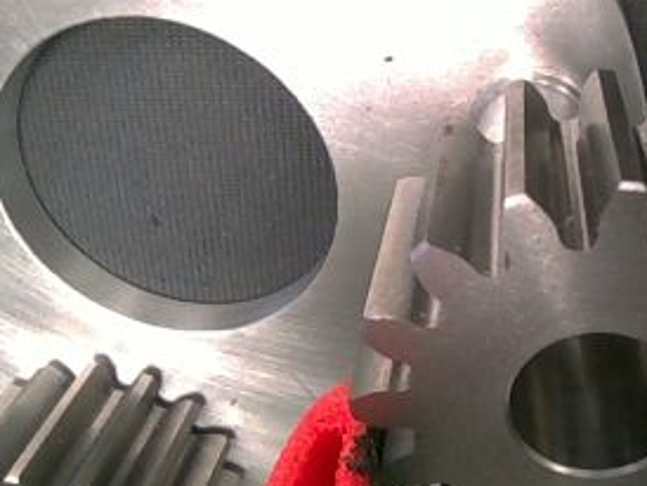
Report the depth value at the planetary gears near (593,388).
approx. 8.1 cm
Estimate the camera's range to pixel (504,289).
approx. 7.1 cm
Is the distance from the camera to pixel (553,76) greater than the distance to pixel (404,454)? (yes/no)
yes
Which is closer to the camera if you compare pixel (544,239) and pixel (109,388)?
pixel (544,239)
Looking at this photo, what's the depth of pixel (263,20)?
approx. 11.9 cm
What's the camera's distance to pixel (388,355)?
approx. 7.6 cm
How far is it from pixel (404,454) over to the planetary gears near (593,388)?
approx. 1.8 cm
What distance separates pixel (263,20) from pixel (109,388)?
approx. 6.8 cm
